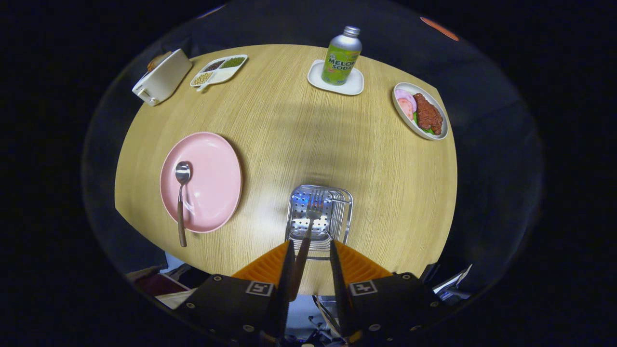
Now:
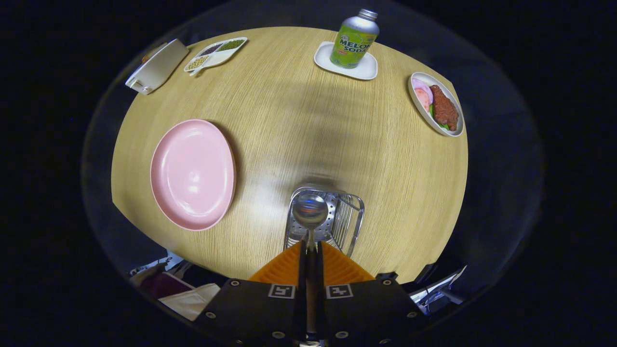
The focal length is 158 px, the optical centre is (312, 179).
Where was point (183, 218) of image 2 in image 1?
[189, 221]
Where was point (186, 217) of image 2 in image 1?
[192, 219]
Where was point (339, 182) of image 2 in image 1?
[333, 187]
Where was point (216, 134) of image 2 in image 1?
[224, 144]
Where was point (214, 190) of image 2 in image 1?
[221, 195]
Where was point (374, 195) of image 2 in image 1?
[366, 197]
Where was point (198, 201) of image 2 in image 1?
[205, 205]
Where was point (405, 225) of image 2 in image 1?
[399, 225]
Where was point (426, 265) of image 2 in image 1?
[427, 265]
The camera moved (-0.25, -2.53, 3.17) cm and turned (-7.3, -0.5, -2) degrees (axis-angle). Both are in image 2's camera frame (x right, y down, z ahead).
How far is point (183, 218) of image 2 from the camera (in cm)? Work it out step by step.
In image 1: (189, 221)
Lens distortion: too large to triangulate
Estimated depth ≈ 21.6 cm
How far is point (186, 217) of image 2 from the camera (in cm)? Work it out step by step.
In image 1: (192, 219)
Lens distortion: too large to triangulate
Estimated depth ≈ 22.0 cm
